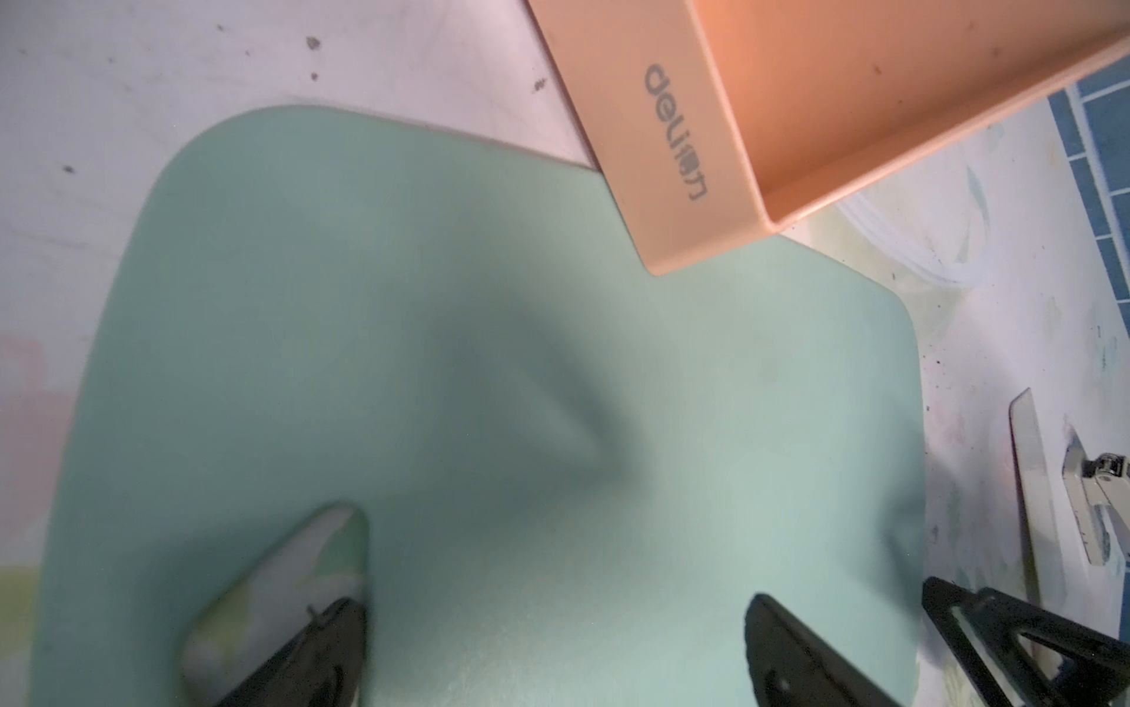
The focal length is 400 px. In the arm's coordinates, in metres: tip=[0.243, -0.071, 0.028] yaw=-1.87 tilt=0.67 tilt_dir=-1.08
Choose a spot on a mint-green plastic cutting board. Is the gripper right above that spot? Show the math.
Mint-green plastic cutting board: at (394, 330)
Going straight down, the gripper lands at: (523, 555)
Gap right in the picture ≈ -0.033 m
Gap up in the picture ≈ 0.059 m
Picture right, in the arm's axes = (cos(yaw), sin(yaw)) = (cos(-1.87), sin(-1.87)) = (-0.295, -0.956)
Picture up, in the arm's axes = (-sin(yaw), cos(yaw)) = (0.956, -0.295)
Move = gap right * picture right + gap up * picture up = -0.033 * (-0.295, -0.956) + 0.059 * (0.956, -0.295) = (0.066, 0.014) m
Goal = tip + move = (0.243, -0.071) + (0.066, 0.014) = (0.309, -0.057) m
Length of the move = sqrt(0.066^2 + 0.014^2) = 0.067 m
Lined up (within 0.02 m)? 0.067 >= 0.02, so no
